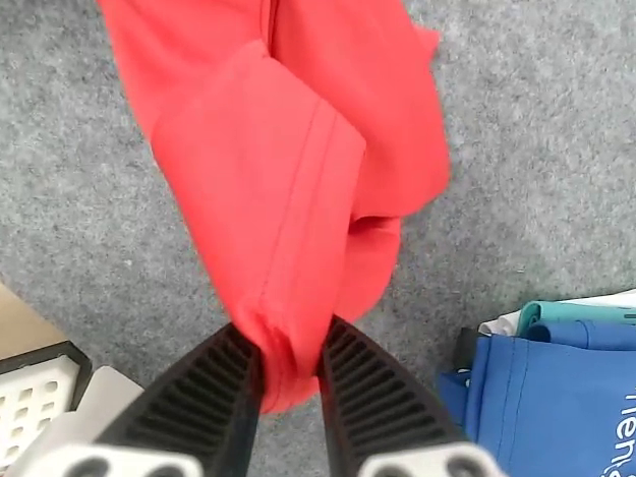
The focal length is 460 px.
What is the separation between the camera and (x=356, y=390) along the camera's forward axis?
98 mm

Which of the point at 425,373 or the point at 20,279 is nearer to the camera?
the point at 20,279

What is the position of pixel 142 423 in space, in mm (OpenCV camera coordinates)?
(-31, 33, 83)

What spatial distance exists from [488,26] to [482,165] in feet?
0.23

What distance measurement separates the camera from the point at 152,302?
0.710 feet

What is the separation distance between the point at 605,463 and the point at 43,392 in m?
0.26

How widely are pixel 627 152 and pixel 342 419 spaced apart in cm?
26.0

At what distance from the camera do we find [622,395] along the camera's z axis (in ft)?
0.70

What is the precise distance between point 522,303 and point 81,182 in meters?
0.24

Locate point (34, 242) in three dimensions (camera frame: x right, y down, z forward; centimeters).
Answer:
(-12.3, 0.2, 20.2)

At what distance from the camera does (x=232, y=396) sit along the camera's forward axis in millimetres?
97

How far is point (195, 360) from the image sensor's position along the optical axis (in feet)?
0.34

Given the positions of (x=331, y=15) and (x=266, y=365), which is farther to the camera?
(x=331, y=15)

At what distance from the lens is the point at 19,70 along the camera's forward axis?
7.56 inches

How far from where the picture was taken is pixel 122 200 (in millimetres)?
206

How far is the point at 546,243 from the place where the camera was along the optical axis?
261 millimetres

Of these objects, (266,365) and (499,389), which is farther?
(499,389)
